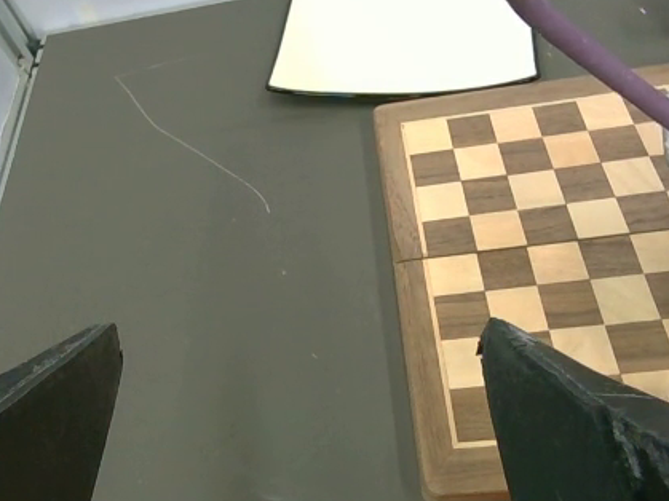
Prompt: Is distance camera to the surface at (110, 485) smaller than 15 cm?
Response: No.

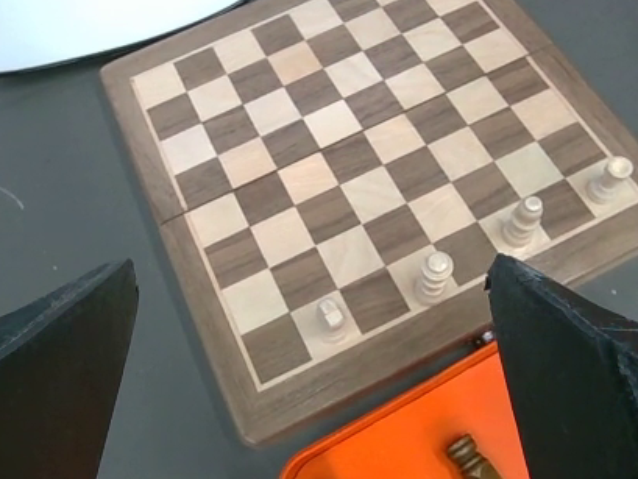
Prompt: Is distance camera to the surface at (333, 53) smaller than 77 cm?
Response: Yes.

